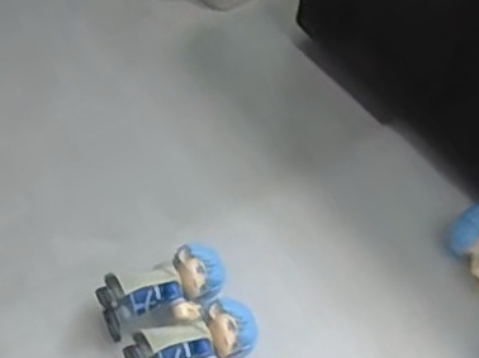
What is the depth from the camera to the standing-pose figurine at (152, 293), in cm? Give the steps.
Edges: (102, 314), (221, 260)
Physical size across the line of sight ≈ 6.3 cm
Apparent size = √((221 - 102)² + (314 - 260)²) = 131 px
Focal length ≈ 780 px
Distance = focal length · physical size / apparent size = 780 · 6.3 / 131 = 37.5 cm
